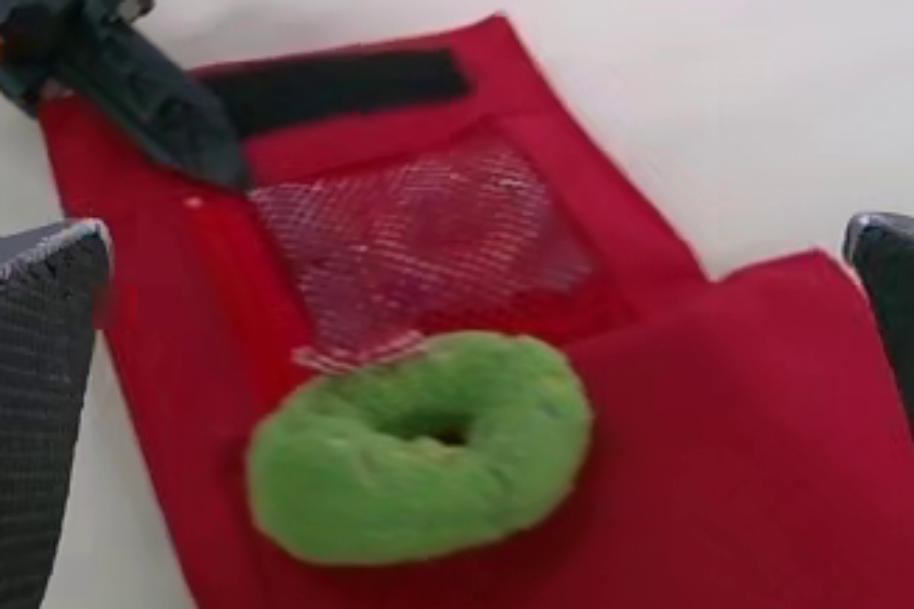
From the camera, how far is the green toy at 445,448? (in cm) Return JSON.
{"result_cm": 24.9}
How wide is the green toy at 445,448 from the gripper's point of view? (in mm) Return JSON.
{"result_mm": 45}
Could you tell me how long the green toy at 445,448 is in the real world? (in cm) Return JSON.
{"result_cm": 8.3}
